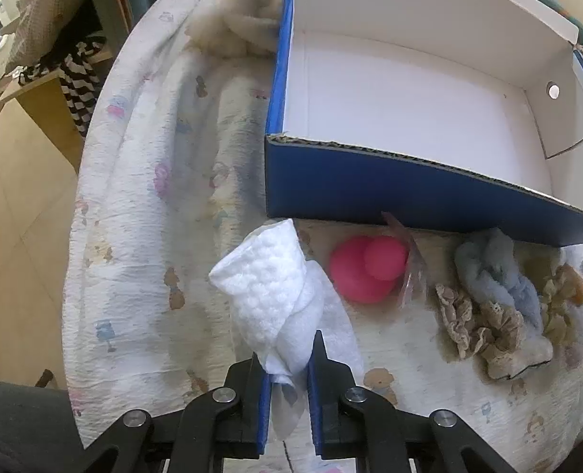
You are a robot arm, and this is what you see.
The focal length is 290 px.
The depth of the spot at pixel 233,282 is 3.5 inches.
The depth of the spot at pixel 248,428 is 2.6 inches.
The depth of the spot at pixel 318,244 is 8.0 inches.
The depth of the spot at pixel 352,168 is 4.7 inches.
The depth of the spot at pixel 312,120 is 9.4 inches.
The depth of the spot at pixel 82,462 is 1.6 inches.
